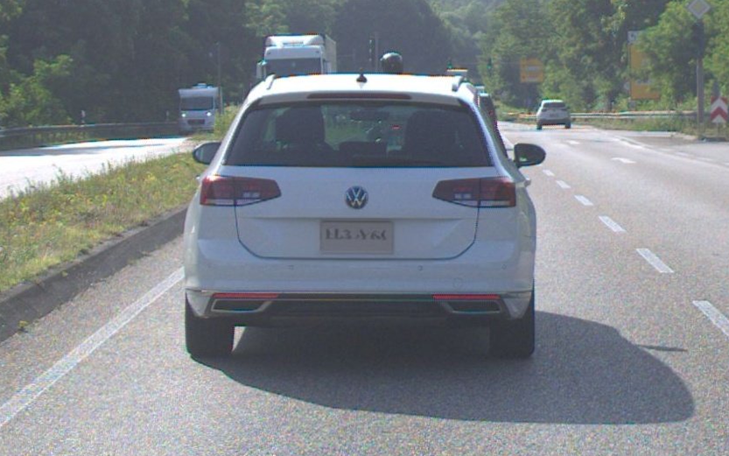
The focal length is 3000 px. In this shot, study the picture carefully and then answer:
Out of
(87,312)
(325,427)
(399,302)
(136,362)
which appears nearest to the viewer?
(325,427)

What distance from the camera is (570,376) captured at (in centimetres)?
1473

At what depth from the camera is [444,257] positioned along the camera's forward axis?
13868mm

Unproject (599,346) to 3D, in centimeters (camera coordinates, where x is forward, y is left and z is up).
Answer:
(1618, -127, -64)

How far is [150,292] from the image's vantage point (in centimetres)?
1982

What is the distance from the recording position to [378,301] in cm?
1378

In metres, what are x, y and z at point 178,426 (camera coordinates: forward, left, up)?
(12.89, 0.79, -0.84)

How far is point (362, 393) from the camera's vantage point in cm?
1393

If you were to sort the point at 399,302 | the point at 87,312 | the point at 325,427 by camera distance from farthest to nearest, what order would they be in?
the point at 87,312
the point at 399,302
the point at 325,427

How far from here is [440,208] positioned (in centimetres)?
1383

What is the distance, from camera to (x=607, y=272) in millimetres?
22019

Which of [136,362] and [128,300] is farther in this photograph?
[128,300]

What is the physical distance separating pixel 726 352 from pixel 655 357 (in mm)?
538

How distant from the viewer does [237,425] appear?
41.9 ft

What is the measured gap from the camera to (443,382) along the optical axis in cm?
1450

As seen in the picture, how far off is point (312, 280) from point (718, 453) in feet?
8.64

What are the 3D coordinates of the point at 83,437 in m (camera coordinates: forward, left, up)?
(12.37, 1.15, -0.85)

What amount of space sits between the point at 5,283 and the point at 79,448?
6.07m

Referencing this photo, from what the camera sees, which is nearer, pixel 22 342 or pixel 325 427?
pixel 325 427

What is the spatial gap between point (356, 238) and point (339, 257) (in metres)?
0.14

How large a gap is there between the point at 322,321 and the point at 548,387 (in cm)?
114

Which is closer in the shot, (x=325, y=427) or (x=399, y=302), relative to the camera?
(x=325, y=427)

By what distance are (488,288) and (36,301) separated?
15.3ft
